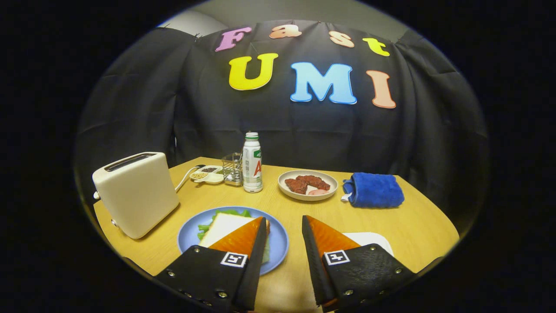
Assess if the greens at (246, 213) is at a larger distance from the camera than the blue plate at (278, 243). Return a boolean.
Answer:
True
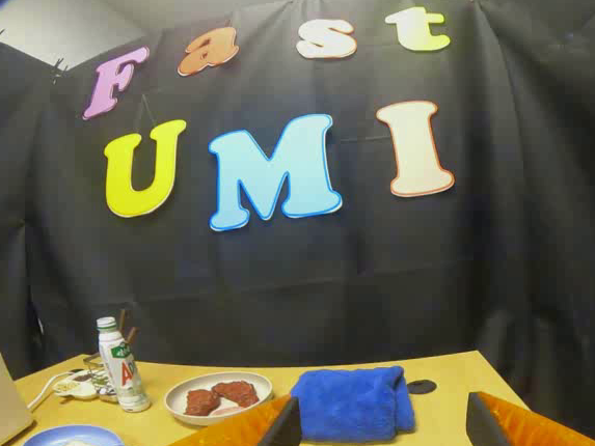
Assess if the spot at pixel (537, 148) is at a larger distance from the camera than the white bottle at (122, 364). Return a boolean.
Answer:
True
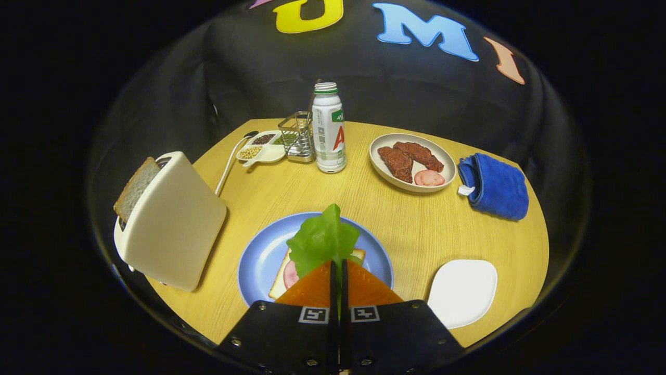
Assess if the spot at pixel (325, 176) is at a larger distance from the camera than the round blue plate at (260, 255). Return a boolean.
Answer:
True
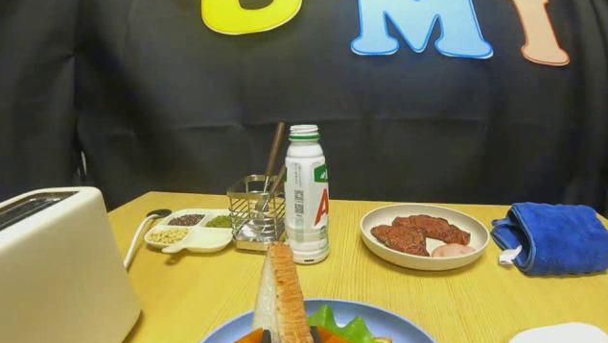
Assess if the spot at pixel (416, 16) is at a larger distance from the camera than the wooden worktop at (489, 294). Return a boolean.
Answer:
True
